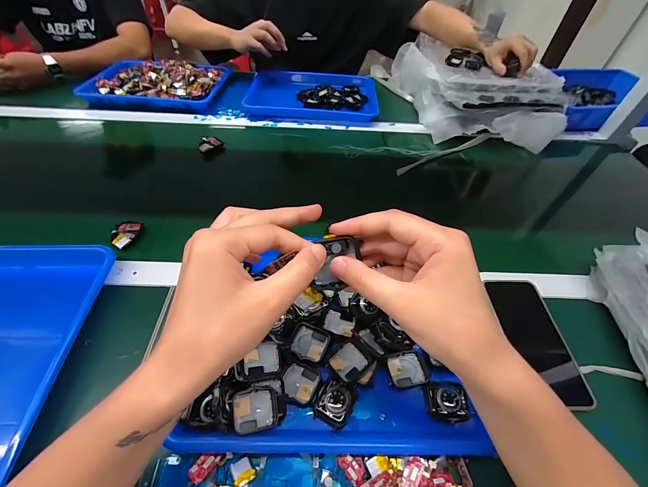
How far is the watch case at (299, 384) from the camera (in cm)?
30.8
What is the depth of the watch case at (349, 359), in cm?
31.6
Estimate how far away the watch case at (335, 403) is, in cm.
29.9
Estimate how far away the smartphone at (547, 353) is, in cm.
36.9
